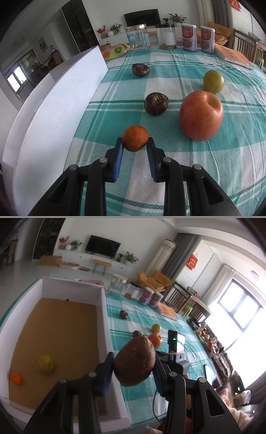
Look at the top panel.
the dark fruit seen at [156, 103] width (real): 4.1 centimetres
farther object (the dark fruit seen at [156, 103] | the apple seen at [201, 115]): the dark fruit
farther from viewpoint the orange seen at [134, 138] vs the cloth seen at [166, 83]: the cloth
